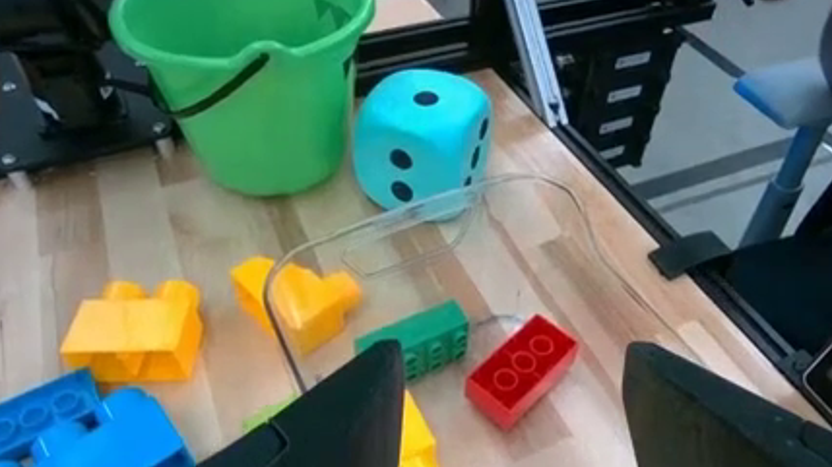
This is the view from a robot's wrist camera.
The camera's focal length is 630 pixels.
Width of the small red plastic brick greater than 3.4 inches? no
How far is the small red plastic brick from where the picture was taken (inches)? 13.8 inches
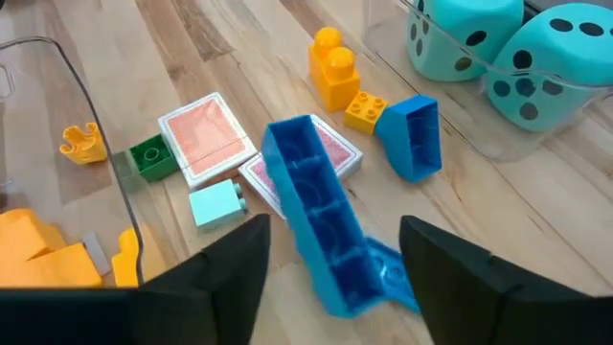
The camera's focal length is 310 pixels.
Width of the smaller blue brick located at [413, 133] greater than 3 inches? no
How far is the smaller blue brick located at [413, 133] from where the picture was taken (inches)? 10.6 inches
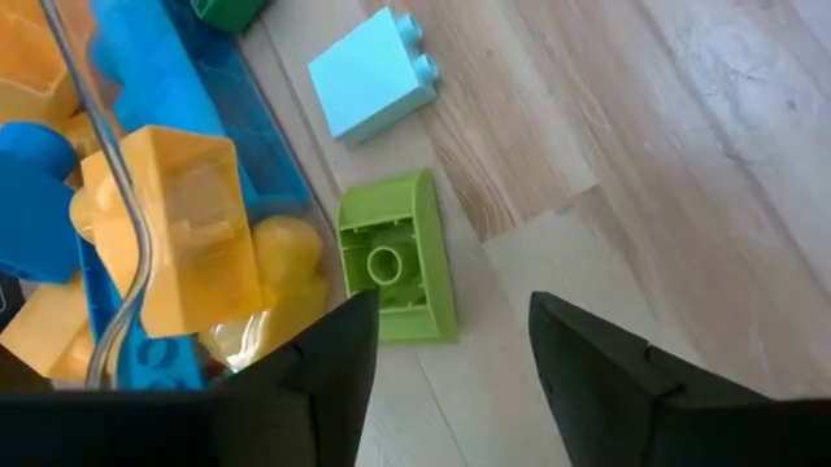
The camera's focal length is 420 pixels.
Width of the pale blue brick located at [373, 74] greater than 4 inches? no
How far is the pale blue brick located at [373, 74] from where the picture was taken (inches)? 5.9 inches
